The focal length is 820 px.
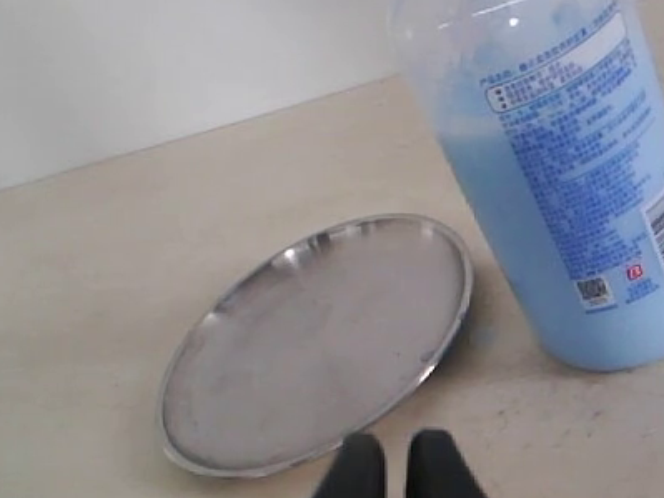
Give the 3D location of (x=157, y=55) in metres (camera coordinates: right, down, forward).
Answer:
(-0.149, -0.165, 0.727)

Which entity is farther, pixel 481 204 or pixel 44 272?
pixel 44 272

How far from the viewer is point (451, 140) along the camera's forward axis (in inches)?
10.03

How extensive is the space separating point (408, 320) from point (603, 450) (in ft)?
0.43

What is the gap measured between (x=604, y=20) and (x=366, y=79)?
1.446 feet

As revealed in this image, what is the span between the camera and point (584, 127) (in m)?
0.25

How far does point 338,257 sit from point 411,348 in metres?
0.11

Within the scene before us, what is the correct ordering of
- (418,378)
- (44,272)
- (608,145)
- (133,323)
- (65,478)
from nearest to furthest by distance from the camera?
1. (608,145)
2. (418,378)
3. (65,478)
4. (133,323)
5. (44,272)

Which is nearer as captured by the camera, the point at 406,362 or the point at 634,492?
the point at 634,492

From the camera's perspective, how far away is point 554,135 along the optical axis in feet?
0.81

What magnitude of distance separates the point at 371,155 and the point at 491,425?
282mm

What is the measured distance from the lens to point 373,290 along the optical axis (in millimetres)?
428

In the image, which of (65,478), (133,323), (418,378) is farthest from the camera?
(133,323)

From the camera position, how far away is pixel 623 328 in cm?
28.5

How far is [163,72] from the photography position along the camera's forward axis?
737 mm

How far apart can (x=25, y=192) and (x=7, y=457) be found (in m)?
0.49

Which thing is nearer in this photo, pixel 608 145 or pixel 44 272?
pixel 608 145

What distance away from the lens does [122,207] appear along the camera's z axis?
71.7cm

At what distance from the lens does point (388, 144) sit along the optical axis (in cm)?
56.3

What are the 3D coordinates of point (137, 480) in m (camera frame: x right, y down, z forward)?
(-0.092, 0.110, 0.397)

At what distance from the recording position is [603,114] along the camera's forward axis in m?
0.25

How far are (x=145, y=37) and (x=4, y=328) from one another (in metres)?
0.27

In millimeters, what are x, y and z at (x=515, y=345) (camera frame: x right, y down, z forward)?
(78, 41, 344)
